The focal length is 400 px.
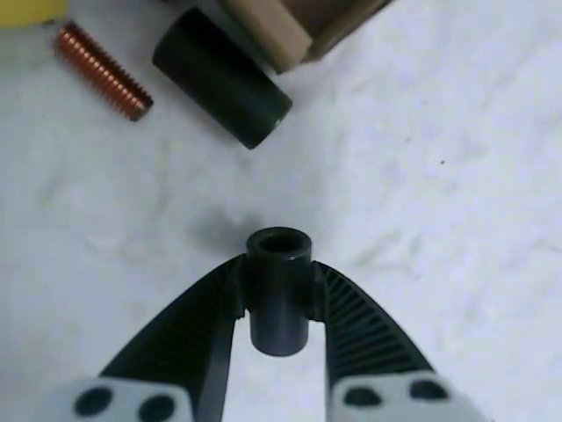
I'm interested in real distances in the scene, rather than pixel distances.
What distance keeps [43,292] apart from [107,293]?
2.0cm

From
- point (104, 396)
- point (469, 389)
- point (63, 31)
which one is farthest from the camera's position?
point (469, 389)

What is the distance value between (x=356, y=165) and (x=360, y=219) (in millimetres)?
18

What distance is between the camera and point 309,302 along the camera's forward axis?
0.117 metres

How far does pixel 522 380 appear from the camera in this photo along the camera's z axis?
15.7cm

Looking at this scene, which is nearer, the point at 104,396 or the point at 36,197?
the point at 104,396

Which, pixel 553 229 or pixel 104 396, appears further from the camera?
pixel 553 229

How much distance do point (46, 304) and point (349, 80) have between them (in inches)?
4.73

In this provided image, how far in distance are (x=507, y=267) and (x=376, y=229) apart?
5.1 cm

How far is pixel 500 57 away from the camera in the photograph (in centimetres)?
11.9

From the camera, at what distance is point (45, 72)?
0.112 m

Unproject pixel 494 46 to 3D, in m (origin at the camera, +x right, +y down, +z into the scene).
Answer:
(0.064, -0.047, 0.118)

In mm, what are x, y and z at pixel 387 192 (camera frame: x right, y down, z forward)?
(36, -4, 129)

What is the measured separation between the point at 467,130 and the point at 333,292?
67mm

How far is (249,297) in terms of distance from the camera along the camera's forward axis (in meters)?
0.119

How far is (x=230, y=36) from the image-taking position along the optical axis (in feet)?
0.371

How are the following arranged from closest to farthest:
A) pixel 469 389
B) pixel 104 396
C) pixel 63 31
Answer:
pixel 104 396, pixel 63 31, pixel 469 389

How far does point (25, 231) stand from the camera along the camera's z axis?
124 mm

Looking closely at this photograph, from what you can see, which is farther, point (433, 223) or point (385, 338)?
point (433, 223)

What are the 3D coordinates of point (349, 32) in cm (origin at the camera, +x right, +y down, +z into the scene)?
(1.4, -3.4, 7.9)

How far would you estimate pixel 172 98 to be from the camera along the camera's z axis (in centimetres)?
11.6

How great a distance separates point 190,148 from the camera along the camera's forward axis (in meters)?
0.120

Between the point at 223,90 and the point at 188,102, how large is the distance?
1.8 centimetres
